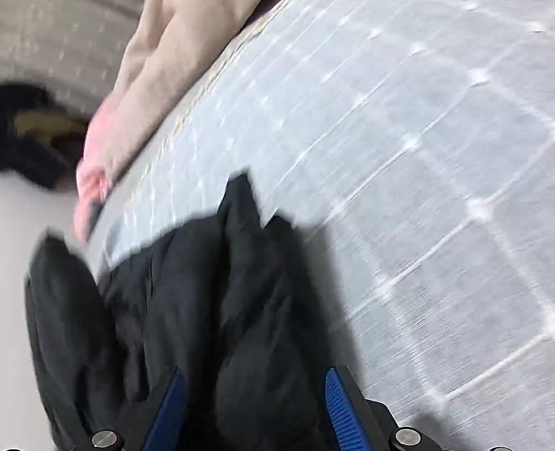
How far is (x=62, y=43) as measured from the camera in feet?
5.459

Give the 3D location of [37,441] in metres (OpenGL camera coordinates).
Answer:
(-1.003, -0.850, -0.942)

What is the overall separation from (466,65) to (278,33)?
32.6cm

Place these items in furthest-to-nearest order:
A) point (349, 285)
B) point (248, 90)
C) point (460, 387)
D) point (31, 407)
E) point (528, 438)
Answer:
point (31, 407), point (248, 90), point (349, 285), point (460, 387), point (528, 438)

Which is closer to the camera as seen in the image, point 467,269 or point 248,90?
point 467,269

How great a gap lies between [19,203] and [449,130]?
228.0cm

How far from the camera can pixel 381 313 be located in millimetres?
162

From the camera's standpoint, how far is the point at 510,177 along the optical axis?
13.7cm

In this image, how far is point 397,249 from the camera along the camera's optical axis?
17.1 cm

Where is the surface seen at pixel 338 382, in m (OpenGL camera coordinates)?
(0.021, -0.051, -0.102)

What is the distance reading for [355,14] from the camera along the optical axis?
1.005 feet

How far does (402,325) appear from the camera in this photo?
15.1 cm

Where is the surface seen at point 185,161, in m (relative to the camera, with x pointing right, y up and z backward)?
(-0.132, 0.097, -0.485)

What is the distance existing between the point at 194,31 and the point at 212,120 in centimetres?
28.6

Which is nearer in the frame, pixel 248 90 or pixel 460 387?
pixel 460 387

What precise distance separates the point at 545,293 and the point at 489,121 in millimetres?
97

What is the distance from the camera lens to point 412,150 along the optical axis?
0.190 metres

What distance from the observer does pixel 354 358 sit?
0.162 m

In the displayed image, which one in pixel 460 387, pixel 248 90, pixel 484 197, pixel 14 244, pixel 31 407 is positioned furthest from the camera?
pixel 14 244

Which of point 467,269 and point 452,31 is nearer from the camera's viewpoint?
point 467,269

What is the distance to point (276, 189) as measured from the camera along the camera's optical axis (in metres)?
0.277

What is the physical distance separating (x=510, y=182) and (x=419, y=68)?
11.7cm
